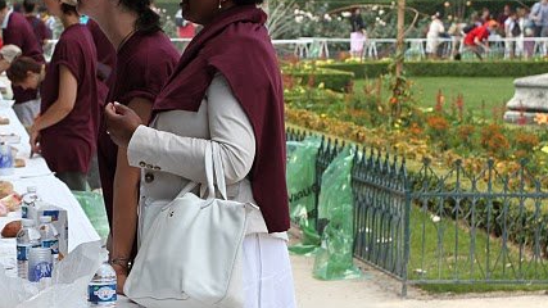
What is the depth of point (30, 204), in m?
5.148
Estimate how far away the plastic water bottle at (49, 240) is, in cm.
443.0
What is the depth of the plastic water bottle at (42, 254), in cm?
424.6
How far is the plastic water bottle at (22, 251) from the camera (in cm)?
439.8
